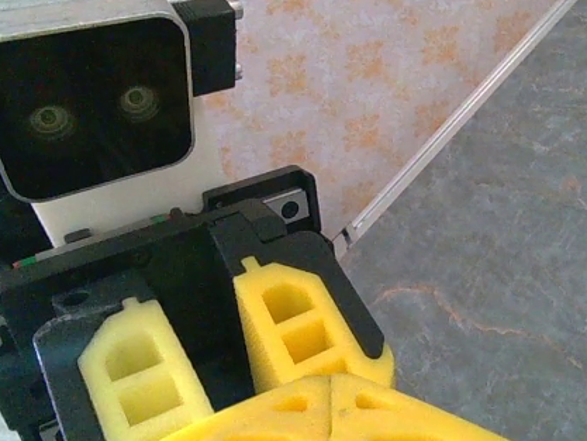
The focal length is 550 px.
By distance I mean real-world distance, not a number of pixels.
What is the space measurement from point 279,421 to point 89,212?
0.094 metres

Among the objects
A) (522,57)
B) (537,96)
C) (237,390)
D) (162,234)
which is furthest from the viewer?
(522,57)

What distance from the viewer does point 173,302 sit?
0.150 metres

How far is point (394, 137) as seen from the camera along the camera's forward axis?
0.699 metres

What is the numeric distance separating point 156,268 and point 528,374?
1.128ft

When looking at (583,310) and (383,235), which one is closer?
(583,310)

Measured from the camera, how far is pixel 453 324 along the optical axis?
0.476m

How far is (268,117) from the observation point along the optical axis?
656 millimetres

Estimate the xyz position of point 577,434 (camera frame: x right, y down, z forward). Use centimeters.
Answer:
(18.6, 14.0, 35.2)

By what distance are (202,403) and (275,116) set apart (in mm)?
569

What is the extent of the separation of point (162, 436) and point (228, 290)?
4.7cm

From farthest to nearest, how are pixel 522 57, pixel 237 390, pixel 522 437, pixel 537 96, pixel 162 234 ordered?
pixel 522 57 → pixel 537 96 → pixel 522 437 → pixel 237 390 → pixel 162 234

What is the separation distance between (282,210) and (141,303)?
5.9 cm

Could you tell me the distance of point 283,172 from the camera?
173 mm

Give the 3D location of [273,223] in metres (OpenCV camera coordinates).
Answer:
(-0.005, 0.001, 0.149)

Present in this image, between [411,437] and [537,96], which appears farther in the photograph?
[537,96]

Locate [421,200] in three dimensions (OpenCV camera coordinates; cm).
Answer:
(13.9, -2.1, 58.8)

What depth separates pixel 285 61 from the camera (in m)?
0.622

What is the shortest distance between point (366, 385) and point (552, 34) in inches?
22.49

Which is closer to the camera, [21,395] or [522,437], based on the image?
[21,395]

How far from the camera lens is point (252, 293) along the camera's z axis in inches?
5.10

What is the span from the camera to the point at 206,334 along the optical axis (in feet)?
0.518

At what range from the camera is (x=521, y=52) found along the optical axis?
578 millimetres
